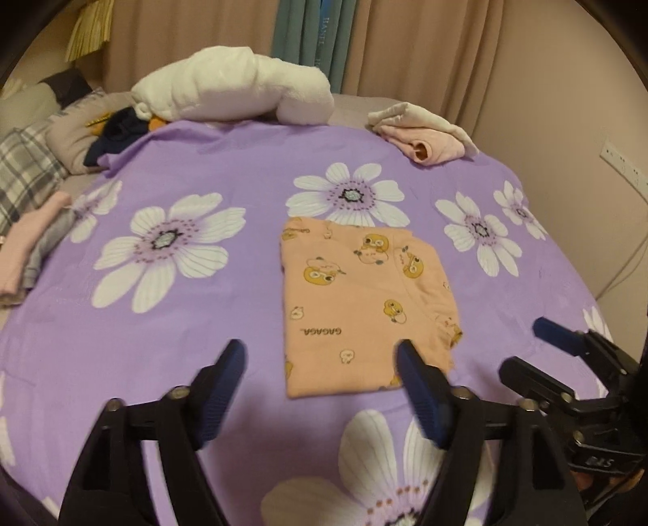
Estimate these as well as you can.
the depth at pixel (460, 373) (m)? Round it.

The range from the camera to pixel (460, 373) is 0.23 meters.

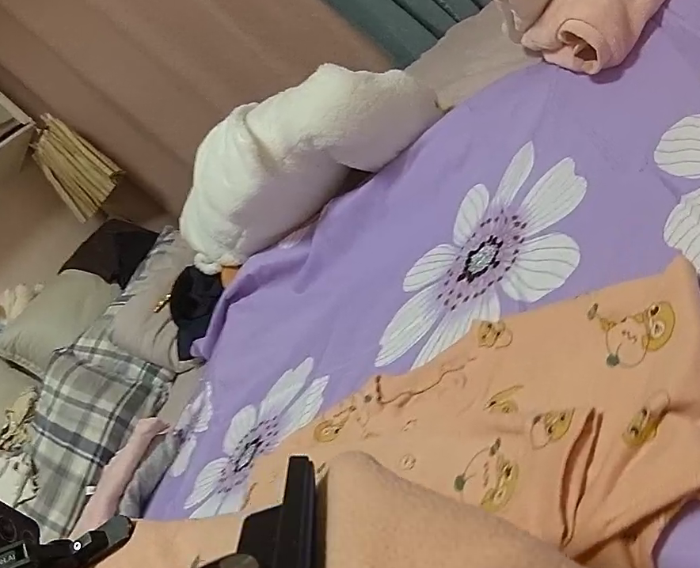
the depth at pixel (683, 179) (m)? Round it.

The range from the camera to pixel (683, 179) is 0.28 meters.

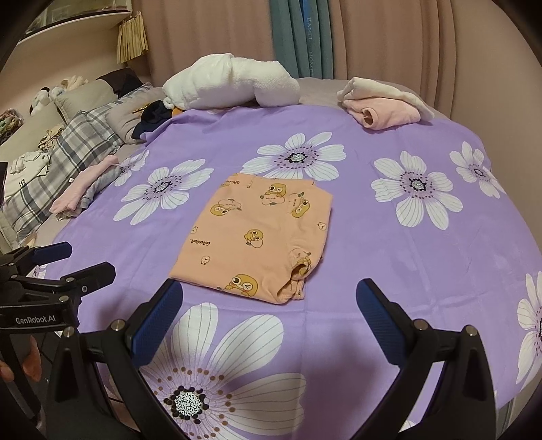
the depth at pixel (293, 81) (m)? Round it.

The range from the camera to pixel (293, 81) is 0.54 meters.

